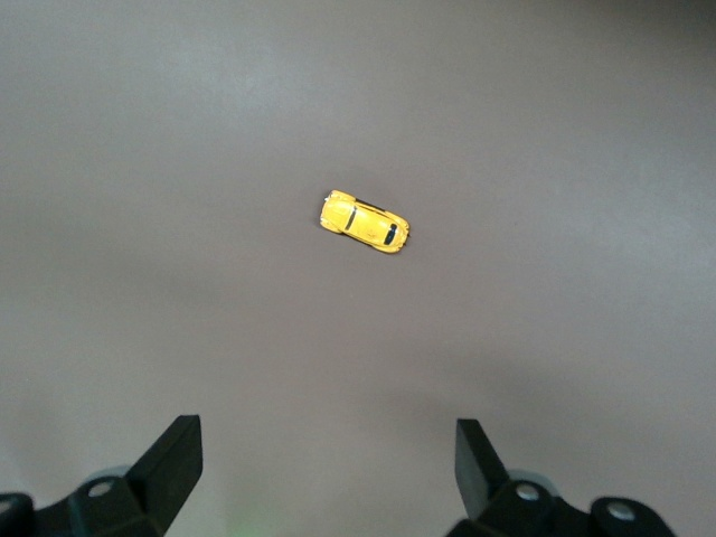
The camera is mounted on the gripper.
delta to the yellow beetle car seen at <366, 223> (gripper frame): right by 2 centimetres, then up by 7 centimetres, then forward by 35 centimetres
